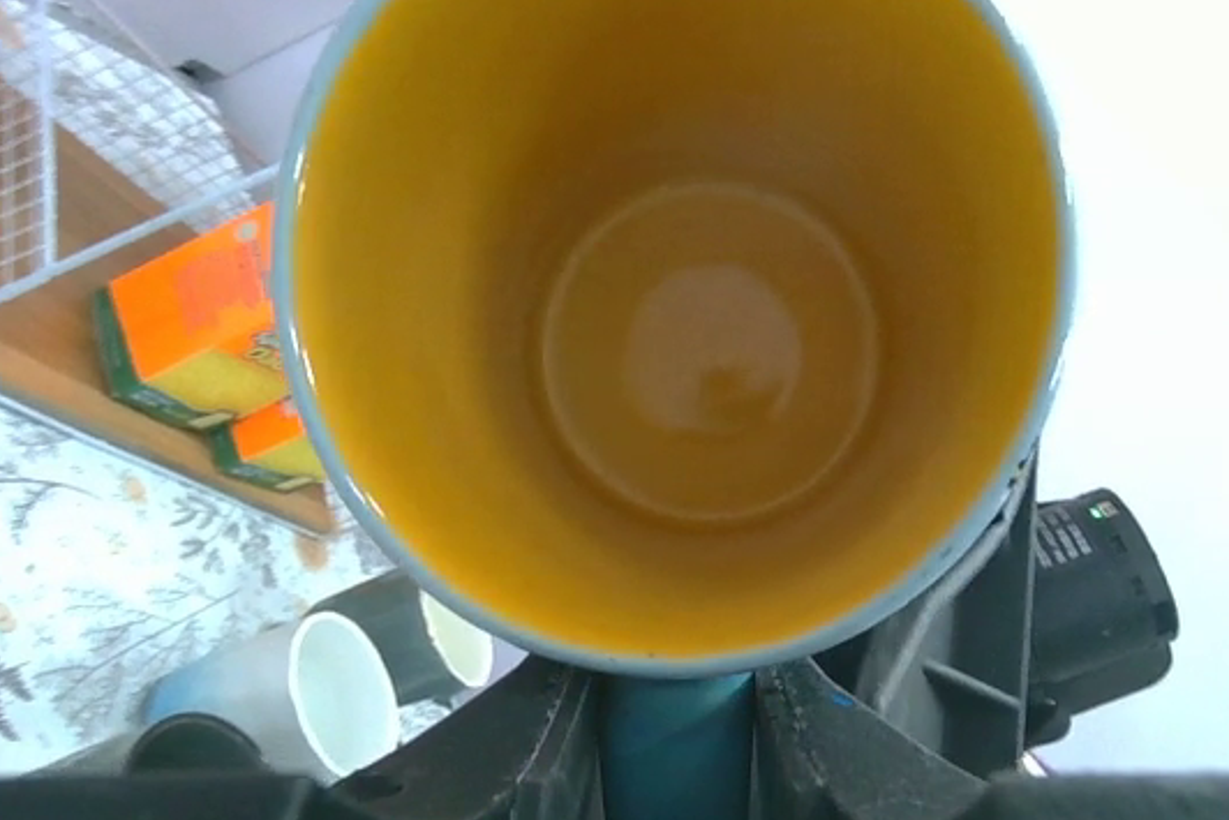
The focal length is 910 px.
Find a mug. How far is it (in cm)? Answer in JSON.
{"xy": [675, 248], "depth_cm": 14.7}
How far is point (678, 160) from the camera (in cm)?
13.9
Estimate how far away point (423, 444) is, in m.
0.11
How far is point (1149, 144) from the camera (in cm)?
68.4
